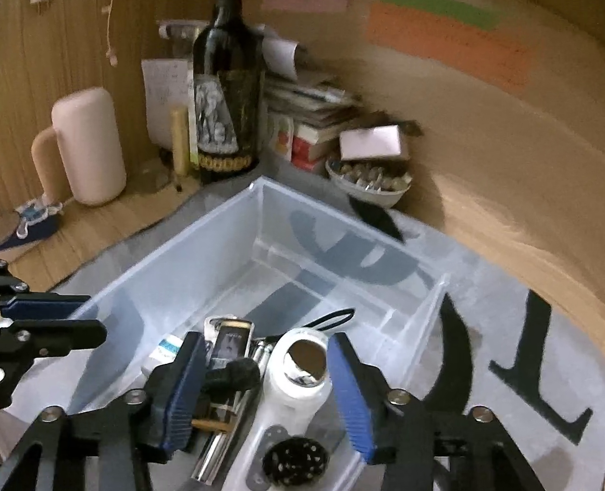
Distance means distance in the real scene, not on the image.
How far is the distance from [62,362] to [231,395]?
0.486 feet

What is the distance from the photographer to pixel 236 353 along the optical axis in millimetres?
172

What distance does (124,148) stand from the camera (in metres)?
0.372

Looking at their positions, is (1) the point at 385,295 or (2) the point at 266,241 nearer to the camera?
(1) the point at 385,295

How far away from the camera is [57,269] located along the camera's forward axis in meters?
0.240

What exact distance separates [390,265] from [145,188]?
0.337 metres

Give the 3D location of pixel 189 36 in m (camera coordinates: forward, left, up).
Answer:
(0.291, 0.133, 0.274)

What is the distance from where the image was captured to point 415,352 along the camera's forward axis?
140 millimetres

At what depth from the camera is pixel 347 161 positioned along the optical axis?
34.7 cm

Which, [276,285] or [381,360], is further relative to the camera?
[276,285]

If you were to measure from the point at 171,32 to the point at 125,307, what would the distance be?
368 mm

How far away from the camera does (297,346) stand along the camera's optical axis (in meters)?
0.171

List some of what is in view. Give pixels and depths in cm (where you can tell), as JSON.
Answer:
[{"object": "black round knob", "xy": [296, 461], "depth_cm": 11.4}, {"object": "small dark box", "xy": [229, 341], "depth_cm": 17.9}, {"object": "clear plastic bin", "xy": [187, 247]}, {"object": "pink mug", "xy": [87, 146], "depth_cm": 27.0}, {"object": "dark wine bottle", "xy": [229, 93], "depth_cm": 25.9}]

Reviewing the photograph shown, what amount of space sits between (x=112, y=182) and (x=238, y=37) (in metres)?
0.241

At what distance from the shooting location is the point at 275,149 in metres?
0.358

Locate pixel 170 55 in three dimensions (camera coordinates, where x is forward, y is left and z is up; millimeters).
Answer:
(355, 190, 299)

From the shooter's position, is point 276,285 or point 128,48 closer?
point 276,285

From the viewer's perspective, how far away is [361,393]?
7.7 cm
